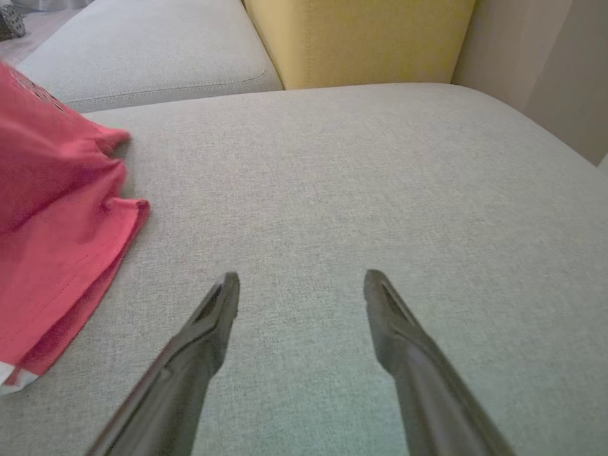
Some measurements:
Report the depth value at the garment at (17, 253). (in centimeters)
approximately 21.4 centimeters
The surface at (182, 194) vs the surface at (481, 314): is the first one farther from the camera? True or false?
true
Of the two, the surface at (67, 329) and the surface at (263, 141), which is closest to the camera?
the surface at (67, 329)
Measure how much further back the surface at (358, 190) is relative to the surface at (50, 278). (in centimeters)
approximately 7.2 centimeters
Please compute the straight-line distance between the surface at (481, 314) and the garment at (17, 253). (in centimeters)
approximately 31.7 centimeters
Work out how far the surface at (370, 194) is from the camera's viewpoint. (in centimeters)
approximately 27.1 centimeters
